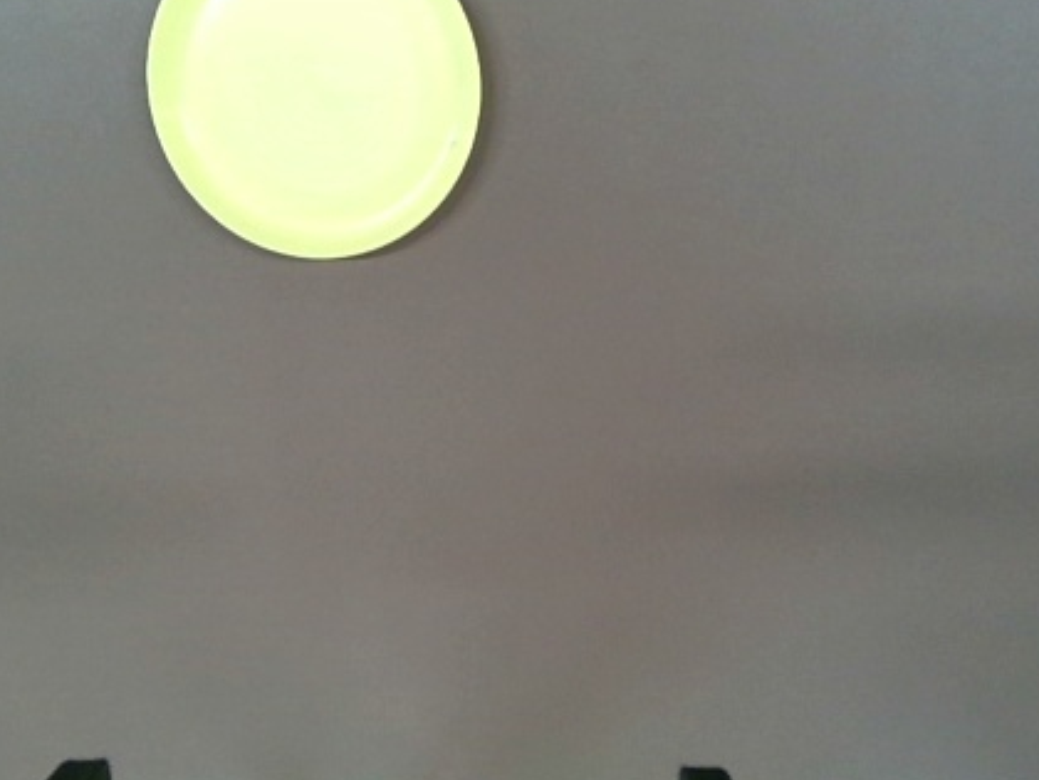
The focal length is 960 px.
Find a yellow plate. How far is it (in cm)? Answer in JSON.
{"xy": [310, 40], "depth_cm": 52.8}
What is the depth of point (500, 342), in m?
0.59
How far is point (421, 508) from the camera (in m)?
0.63
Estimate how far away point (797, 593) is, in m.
0.64
